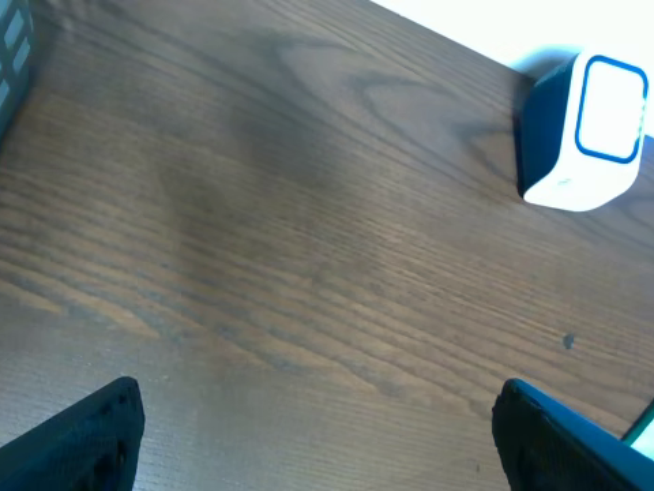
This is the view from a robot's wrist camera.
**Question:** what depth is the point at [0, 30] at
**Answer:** Estimated at 9 inches.

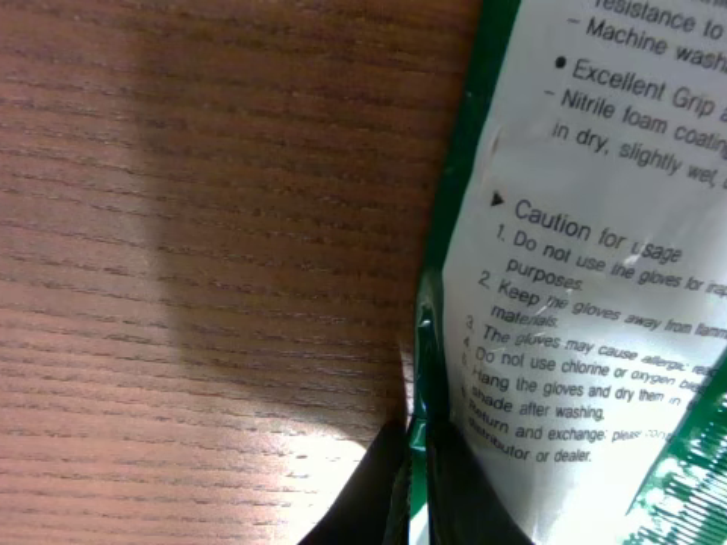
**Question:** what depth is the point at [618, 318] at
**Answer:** Estimated at 3 inches.

